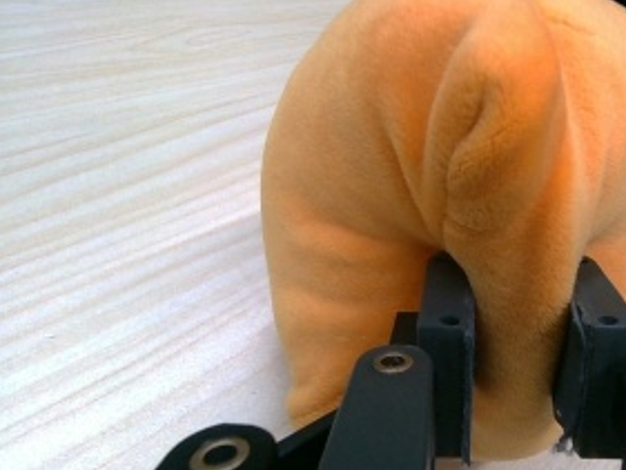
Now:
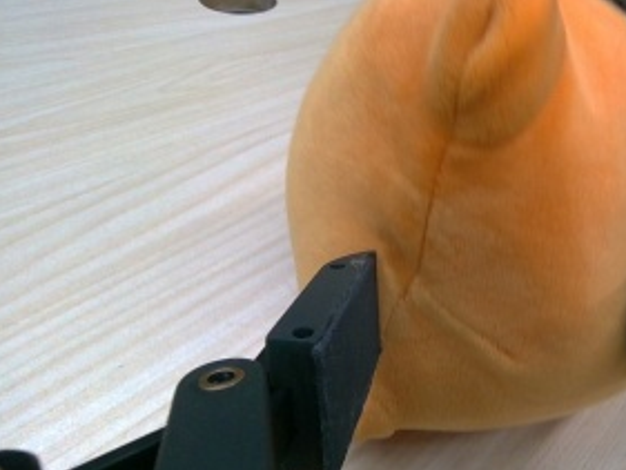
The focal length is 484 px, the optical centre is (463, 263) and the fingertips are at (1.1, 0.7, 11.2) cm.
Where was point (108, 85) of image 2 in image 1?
[73, 36]
